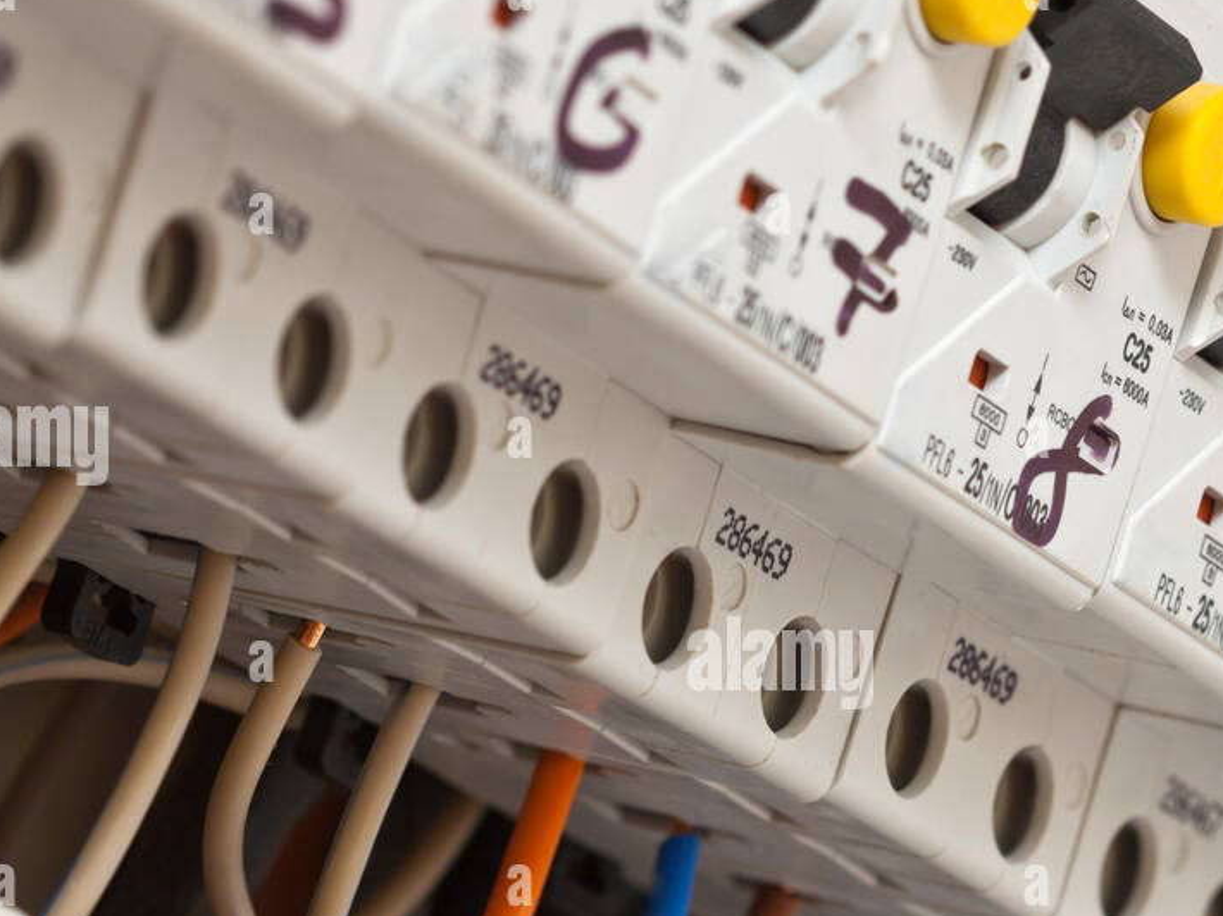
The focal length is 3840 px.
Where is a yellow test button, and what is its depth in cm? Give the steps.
Location: (1203, 154)
Opposite edges: (1182, 221), (1222, 85)
Apparent size = √((1222 - 1182)² + (221 - 85)²) = 142 px
Physical size ≈ 1.1 cm
Depth = focal length · physical size / apparent size = 3840 · 1.1 / 142 = 29.7 cm
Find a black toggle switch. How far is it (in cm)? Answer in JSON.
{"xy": [1091, 74], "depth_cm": 28.8}
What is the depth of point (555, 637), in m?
0.29
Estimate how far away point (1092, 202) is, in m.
0.29
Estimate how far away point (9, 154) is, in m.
0.26
